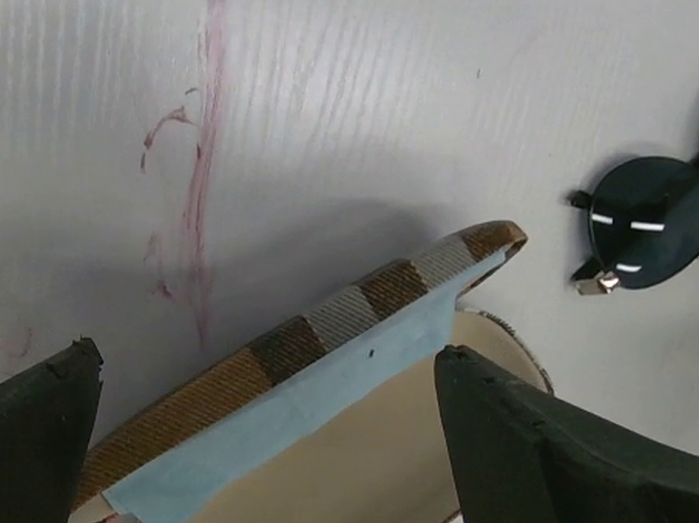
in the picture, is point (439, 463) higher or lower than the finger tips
Point (439, 463) is lower in the picture.
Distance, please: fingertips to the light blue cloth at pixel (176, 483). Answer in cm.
The separation between the fingertips and the light blue cloth at pixel (176, 483) measures 5.9 centimeters.
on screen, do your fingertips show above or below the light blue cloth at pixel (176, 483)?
The fingertips appear above the light blue cloth at pixel (176, 483) in the picture.
